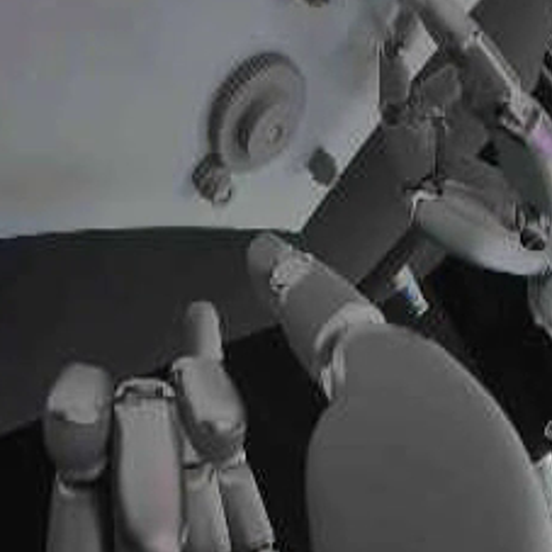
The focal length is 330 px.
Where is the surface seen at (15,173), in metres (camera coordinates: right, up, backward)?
(-0.107, 0.040, -0.112)

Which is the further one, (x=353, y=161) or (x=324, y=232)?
(x=324, y=232)

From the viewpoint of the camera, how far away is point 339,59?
19.9cm

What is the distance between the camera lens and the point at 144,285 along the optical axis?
23.7 centimetres

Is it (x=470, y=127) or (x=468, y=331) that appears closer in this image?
(x=470, y=127)

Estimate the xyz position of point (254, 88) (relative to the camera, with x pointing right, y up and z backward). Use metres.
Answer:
(-0.011, 0.077, -0.160)

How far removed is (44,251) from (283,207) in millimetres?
196

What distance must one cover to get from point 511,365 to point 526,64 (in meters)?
3.286

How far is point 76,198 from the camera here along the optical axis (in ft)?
0.471

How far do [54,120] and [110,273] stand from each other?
0.336 feet

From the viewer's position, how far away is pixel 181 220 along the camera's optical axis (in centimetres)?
21.2

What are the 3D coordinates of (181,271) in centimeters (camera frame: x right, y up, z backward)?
(-7.6, 0.5, -25.8)

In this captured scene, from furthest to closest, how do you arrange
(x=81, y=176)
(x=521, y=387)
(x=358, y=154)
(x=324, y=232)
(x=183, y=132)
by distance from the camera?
(x=521, y=387)
(x=324, y=232)
(x=358, y=154)
(x=183, y=132)
(x=81, y=176)

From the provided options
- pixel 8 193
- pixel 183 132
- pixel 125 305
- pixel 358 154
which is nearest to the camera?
pixel 8 193

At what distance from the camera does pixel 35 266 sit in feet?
0.492

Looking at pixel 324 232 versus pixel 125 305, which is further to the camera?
pixel 324 232

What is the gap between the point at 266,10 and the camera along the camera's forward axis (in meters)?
0.144

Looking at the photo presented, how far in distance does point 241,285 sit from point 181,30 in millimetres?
252

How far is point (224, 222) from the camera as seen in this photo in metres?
0.250

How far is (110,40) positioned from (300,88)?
0.105 m

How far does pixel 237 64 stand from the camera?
158 mm

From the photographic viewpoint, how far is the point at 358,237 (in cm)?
51.6

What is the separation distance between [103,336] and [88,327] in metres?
0.024
